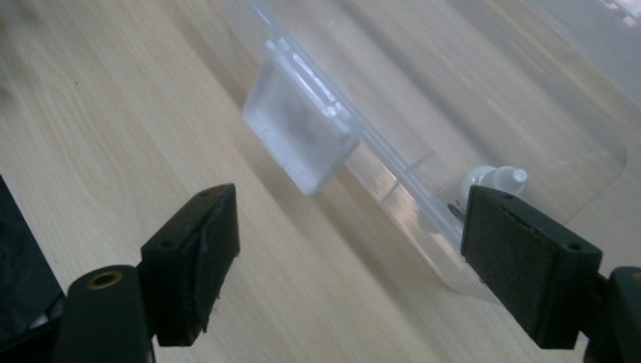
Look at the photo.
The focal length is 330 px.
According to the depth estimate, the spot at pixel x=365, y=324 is 8.7 inches from the camera.
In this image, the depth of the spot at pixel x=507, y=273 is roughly 3.2 inches.
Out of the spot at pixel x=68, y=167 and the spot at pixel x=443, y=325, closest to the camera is the spot at pixel x=443, y=325.
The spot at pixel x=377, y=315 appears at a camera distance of 8.7 inches.
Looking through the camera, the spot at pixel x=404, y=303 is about 8.8 inches away.
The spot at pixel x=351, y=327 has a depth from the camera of 8.7 inches.
